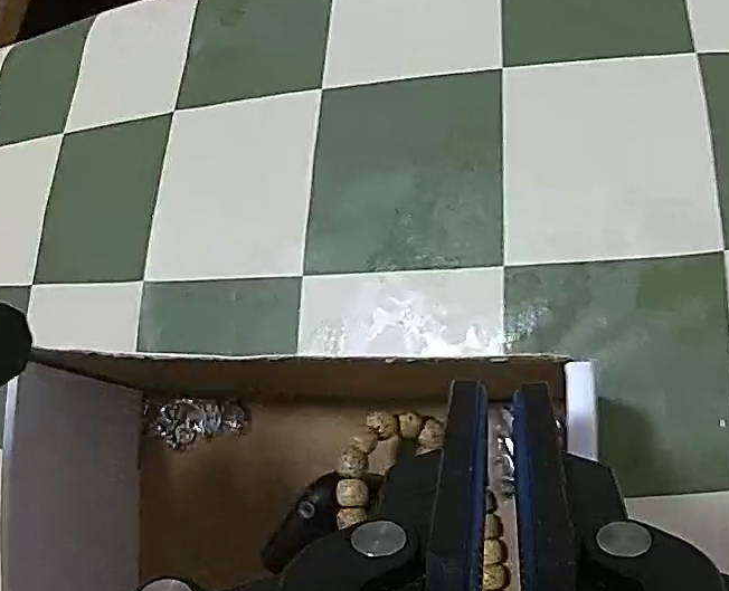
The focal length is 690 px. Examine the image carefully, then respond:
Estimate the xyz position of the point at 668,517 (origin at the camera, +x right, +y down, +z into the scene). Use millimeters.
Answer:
(93, 73, 196)

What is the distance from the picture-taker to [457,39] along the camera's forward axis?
26.4cm

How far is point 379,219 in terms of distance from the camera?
0.839ft

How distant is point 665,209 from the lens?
0.219 metres

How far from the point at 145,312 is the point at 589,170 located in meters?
0.187

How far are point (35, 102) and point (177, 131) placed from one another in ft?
0.386

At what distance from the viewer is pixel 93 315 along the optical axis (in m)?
0.295

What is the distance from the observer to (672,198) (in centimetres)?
21.9

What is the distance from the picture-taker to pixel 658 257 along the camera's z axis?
8.52 inches

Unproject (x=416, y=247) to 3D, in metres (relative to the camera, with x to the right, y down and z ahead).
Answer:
(0.019, -0.017, 0.248)

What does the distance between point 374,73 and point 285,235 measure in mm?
75

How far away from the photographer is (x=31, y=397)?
21.4cm

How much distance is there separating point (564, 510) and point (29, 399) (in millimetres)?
192

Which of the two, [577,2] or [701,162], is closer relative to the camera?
[701,162]

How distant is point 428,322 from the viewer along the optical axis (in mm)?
240

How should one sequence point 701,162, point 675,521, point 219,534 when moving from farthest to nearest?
point 219,534, point 701,162, point 675,521

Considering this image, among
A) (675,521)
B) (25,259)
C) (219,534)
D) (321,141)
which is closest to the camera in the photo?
(675,521)

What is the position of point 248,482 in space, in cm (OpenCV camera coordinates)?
(-4.4, 6.9, 24.8)

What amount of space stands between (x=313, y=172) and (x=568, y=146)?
0.327ft

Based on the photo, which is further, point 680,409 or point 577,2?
point 577,2

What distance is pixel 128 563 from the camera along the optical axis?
9.87 inches

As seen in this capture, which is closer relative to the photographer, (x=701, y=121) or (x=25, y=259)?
(x=701, y=121)

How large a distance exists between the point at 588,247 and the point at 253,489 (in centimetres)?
14.9
